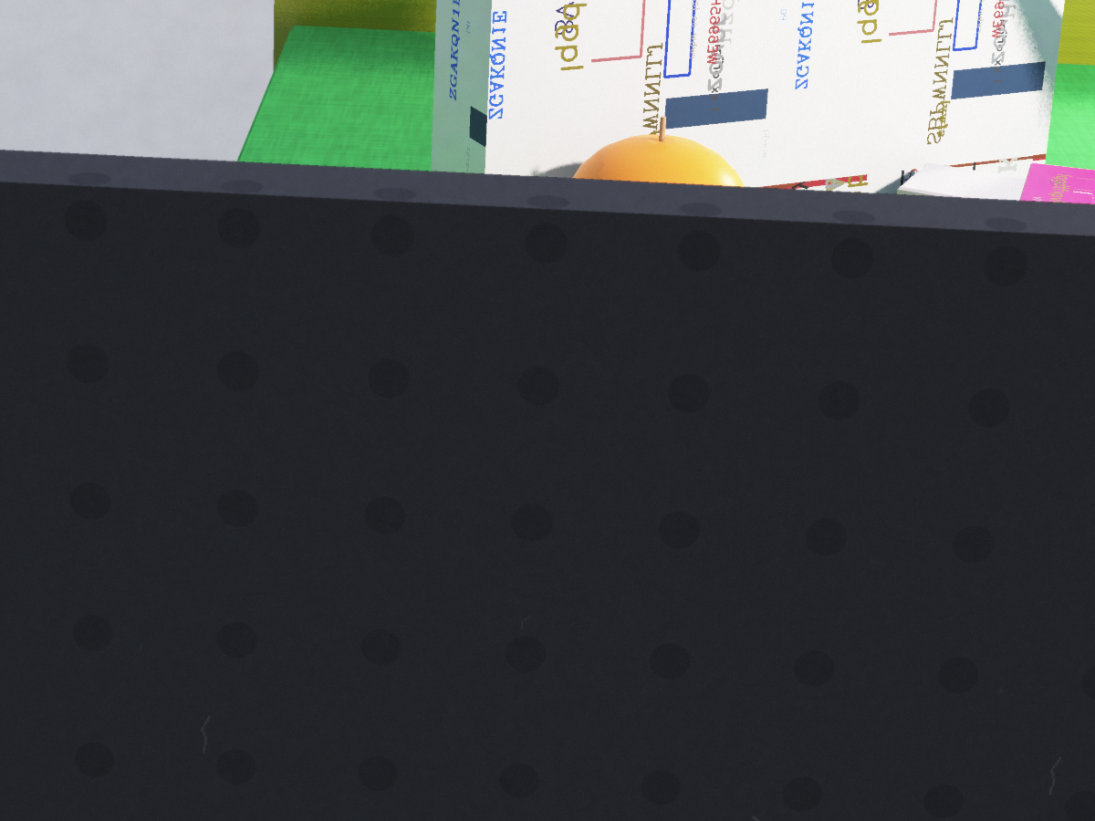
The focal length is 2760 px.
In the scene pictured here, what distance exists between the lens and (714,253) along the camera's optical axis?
512mm

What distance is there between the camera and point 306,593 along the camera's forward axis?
539 millimetres

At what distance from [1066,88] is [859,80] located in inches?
13.40

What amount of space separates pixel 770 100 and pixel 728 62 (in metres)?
0.03

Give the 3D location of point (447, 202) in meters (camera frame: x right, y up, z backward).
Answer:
(-0.018, 0.038, -0.509)

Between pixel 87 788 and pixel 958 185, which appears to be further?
pixel 958 185

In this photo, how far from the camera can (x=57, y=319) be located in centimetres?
51.9

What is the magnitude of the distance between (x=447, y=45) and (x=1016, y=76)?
0.28 meters

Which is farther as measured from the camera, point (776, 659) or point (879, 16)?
point (879, 16)

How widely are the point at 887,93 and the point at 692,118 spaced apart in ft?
0.33

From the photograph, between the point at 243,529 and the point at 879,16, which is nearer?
the point at 243,529

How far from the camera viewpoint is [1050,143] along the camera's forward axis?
4.693 feet

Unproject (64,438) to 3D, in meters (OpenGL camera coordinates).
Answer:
(-0.092, -0.005, -0.528)

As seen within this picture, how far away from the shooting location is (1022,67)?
1.27 meters

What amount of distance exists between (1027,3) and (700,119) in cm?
17.4

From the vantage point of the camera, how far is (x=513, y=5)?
113.4cm

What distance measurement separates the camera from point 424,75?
1497 millimetres

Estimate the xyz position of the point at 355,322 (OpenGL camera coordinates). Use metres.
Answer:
(-0.036, 0.017, -0.518)

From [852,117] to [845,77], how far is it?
0.02 meters

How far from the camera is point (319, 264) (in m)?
0.51

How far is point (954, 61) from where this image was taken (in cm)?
125.0
